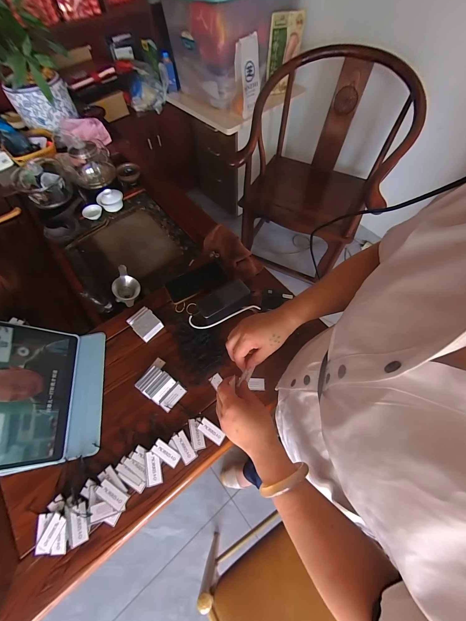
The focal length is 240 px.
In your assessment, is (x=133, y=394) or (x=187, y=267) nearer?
(x=133, y=394)

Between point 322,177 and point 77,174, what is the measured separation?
3.841 ft

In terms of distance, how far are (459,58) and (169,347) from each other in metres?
1.510

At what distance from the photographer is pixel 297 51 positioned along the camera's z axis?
48.49 inches

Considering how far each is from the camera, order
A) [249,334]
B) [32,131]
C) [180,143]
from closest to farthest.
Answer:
1. [249,334]
2. [32,131]
3. [180,143]

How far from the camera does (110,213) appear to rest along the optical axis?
86.8 cm

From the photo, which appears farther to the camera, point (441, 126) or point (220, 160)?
point (220, 160)

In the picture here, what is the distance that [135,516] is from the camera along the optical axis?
44.3 centimetres

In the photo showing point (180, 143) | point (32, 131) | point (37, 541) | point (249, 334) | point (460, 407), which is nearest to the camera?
point (460, 407)

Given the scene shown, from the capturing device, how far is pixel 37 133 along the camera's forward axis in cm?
95.2

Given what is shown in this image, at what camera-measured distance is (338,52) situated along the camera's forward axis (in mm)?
1058

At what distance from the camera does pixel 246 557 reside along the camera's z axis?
0.643 metres

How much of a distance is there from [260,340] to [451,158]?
151.7cm

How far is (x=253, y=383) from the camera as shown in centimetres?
54.1

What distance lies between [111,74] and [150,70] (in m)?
0.215

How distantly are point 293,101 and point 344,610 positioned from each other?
186.3 centimetres

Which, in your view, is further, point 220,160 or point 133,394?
point 220,160

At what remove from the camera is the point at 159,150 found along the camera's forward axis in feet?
4.996

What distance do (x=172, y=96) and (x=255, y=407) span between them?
66.60 inches

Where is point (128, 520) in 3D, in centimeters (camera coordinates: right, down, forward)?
(-18.9, 38.0, 44.2)

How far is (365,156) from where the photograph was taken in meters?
1.327

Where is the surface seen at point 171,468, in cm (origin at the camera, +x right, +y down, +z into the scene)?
(-11.9, 30.7, 47.4)

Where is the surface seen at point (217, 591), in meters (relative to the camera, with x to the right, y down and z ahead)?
(-0.039, 0.702, 0.612)
